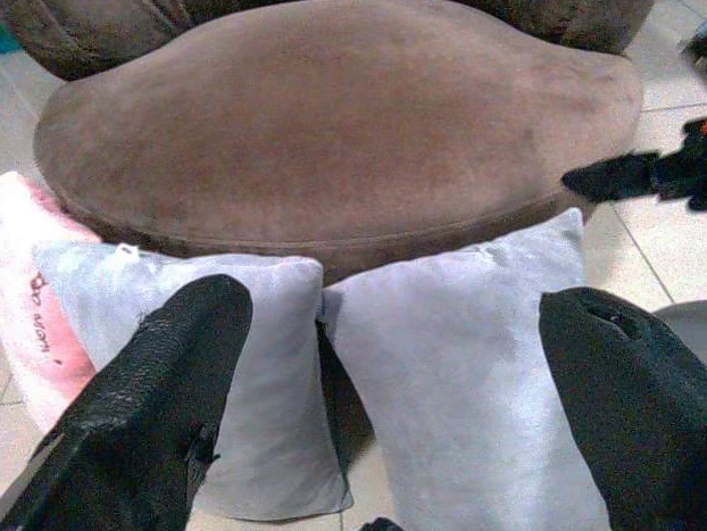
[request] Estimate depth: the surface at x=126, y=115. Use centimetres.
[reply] roughly 50.0 centimetres
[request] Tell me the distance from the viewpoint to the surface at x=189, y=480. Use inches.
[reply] roughly 2.8 inches
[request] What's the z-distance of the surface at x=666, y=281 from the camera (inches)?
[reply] roughly 30.8 inches
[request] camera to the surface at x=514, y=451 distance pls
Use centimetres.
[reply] roughly 44.5 centimetres
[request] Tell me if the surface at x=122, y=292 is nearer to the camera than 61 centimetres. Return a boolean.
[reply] true
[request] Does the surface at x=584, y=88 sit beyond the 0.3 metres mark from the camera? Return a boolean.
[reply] true
